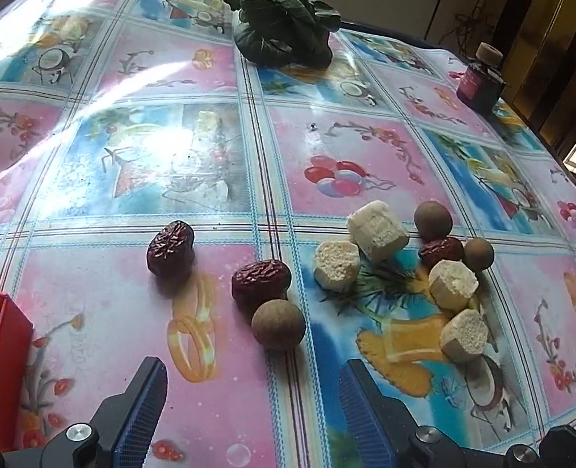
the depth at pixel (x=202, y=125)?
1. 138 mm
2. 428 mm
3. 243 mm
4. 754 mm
3

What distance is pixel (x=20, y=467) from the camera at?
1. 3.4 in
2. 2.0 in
2

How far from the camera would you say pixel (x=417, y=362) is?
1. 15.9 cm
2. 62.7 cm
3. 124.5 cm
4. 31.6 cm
1

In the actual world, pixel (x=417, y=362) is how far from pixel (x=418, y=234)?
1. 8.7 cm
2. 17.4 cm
1

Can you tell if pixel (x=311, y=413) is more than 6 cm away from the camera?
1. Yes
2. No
1

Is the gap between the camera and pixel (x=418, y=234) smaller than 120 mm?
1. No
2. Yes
1

